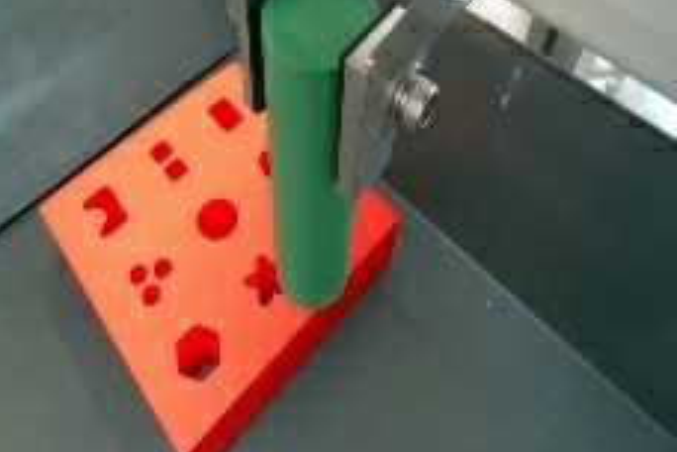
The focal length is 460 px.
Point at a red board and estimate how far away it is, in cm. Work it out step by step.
Pixel: (167, 236)
Edges: (95, 163), (305, 356)
Span in pixels = √((305 - 95)² + (356 - 163)²) = 285 px
Actual span ≈ 23.4 cm
Depth = focal length × actual span / span in pixels = 460 × 23.4 / 285 = 37.8 cm
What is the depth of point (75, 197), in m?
0.41
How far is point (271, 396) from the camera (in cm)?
36.8
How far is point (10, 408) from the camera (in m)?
0.37
